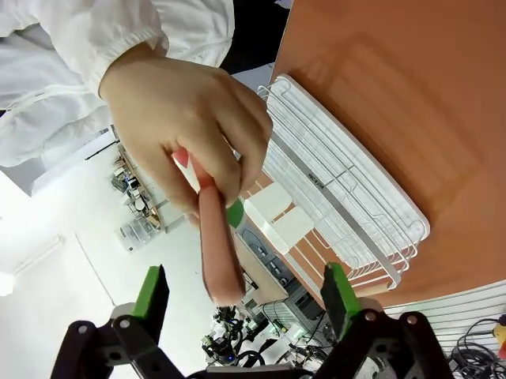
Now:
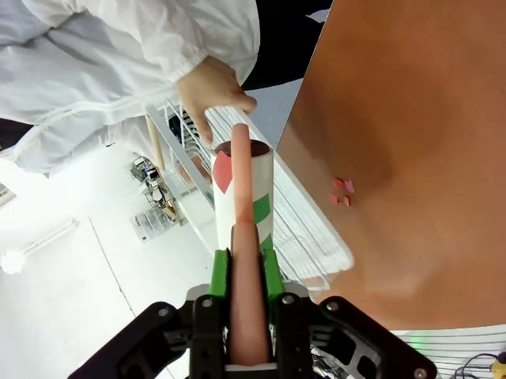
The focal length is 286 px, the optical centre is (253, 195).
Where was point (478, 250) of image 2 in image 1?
[465, 210]
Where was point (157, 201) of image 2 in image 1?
[140, 210]
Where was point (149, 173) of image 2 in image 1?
[129, 182]
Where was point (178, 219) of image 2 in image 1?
[163, 226]
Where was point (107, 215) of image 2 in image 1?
[92, 229]
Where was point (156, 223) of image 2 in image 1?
[141, 232]
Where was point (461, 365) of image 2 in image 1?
[462, 335]
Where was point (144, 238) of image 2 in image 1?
[130, 249]
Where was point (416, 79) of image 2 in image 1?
[384, 49]
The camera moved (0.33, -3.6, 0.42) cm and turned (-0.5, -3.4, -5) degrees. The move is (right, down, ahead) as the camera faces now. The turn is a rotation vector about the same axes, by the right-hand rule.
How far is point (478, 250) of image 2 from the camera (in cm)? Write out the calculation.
In image 1: (465, 210)
Lens distortion: too large to triangulate
Depth ≈ 34.4 cm
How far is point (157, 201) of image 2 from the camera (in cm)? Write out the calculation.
In image 1: (140, 210)
Lens distortion: too large to triangulate
Depth ≈ 453.5 cm
